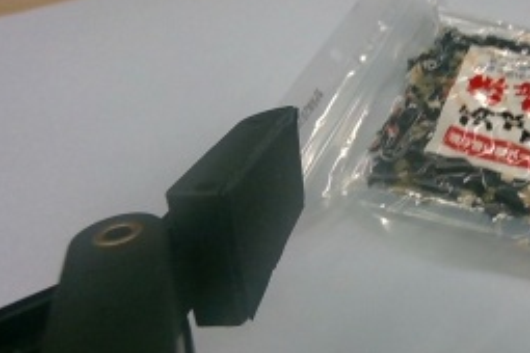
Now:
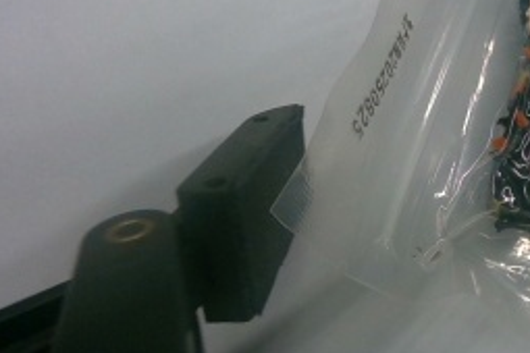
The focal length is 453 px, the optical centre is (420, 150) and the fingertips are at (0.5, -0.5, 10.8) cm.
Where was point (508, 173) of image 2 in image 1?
[378, 159]
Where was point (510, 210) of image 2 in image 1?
[378, 177]
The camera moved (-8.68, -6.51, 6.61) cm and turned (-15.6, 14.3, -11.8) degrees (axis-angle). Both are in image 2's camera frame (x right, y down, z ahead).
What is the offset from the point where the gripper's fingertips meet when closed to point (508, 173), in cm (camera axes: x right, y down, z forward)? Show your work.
Same point in image 1: (378, 159)
Lens distortion: small
With the camera's turn undone = (378, 159) rotated by (15.6, -14.3, 11.8) degrees = (268, 8)
Disparity in x = 268 - 508 = -240 px
Pixels from centre = 268 - 420 = -152 px
Depth = (focal length * move right - pixels from centre * move ahead) / disparity = (453 * (-8.68) - (-152) * 6.61) / (-240) = (-3932.04 - (-1004.72)) / (-240) = -2927.32 / (-240) = 12.2 cm
Right of the camera = (x - centre x) * depth / focal length = (508 - 420) * 12.2 / 453 = 2.4 cm
Down from the camera = (y - centre y) * depth / focal length = (173 - 150) * 12.2 / 453 = 0.6 cm
Offset = (right, down, depth) - fingertips = (2.4, 0.6, 12.2) - (0.5, -0.5, 10.8) = (1.9, 1.1, 1.4) cm
If I closed now, would that point be between the fingertips? maybe
